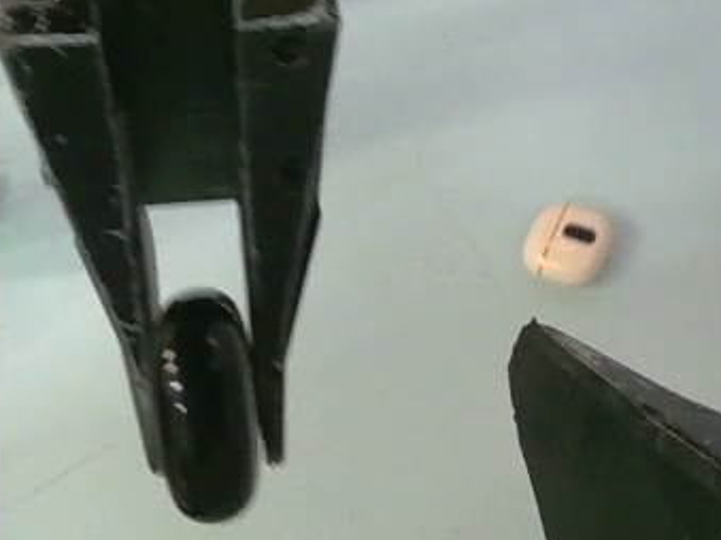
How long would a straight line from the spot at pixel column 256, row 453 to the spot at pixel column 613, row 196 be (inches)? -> 17.1 inches
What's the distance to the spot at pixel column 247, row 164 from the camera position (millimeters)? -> 206 millimeters
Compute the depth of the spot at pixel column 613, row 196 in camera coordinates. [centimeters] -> 59.8 centimeters
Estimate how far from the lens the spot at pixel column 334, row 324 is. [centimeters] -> 55.1 centimeters
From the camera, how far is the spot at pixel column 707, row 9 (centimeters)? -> 70.3 centimeters
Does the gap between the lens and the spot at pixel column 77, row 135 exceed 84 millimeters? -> Yep
